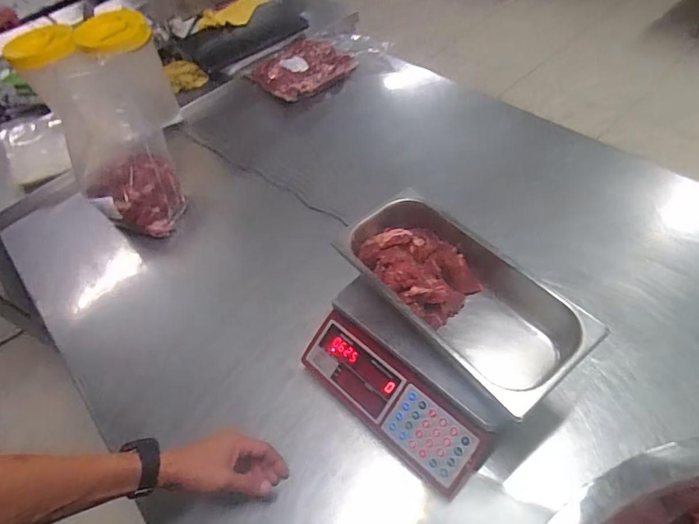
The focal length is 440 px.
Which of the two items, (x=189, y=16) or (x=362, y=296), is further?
(x=189, y=16)

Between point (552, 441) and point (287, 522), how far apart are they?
1.271 ft

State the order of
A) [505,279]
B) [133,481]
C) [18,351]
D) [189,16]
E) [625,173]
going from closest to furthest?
1. [133,481]
2. [505,279]
3. [625,173]
4. [189,16]
5. [18,351]

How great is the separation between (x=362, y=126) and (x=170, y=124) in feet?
1.61

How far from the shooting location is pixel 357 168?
3.552 feet

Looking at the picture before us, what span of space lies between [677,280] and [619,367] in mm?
234

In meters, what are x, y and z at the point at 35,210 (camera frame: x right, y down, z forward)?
(-0.736, -0.121, 1.091)

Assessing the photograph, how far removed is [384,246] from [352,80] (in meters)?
0.71

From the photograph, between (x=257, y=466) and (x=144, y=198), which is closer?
(x=257, y=466)

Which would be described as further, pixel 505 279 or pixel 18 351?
pixel 18 351

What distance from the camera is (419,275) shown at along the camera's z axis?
2.081 feet

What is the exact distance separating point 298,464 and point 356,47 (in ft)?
3.56

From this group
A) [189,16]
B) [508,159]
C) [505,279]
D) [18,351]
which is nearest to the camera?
[505,279]

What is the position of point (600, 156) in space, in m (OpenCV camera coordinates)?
(0.544, -0.230, 0.934)

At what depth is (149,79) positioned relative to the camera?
41.82 inches

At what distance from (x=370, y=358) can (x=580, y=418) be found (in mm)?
318

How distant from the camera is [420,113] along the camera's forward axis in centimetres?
109.7

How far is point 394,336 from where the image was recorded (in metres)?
0.64

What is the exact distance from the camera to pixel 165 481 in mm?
562

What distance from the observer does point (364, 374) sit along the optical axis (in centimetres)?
66.2

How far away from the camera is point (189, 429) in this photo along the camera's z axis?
2.462ft

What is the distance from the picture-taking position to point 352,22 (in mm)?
1355

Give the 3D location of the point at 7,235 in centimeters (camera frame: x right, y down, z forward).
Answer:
(-77.4, -6.0, 105.5)
